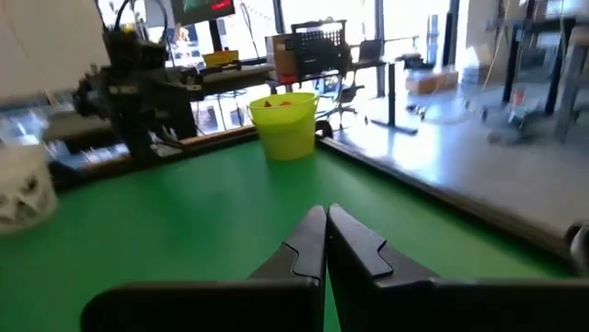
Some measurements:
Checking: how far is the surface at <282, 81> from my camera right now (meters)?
2.553 meters

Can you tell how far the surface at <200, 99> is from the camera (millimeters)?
609 millimeters

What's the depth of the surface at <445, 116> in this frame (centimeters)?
368.6 centimeters

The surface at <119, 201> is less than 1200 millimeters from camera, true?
yes

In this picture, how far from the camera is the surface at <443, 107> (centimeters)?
403.3 centimeters

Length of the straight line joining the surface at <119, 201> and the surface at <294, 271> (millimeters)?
572 millimeters

